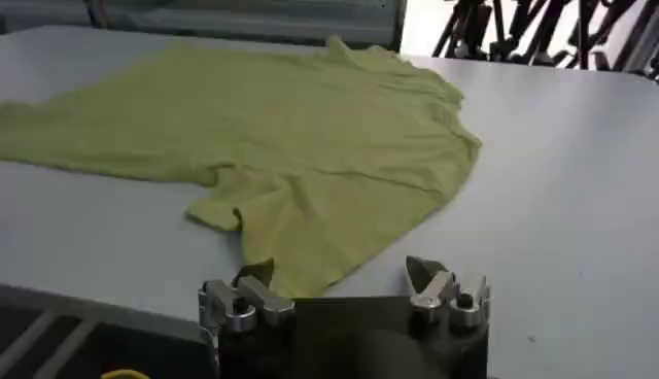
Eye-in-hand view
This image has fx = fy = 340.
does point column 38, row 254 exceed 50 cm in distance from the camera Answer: no
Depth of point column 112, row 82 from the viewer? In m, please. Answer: 0.481 m
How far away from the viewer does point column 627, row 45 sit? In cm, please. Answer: 110.3 cm
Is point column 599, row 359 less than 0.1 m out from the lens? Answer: no
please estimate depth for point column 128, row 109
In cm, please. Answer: 41.4 cm
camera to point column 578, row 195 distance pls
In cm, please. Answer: 30.8 cm
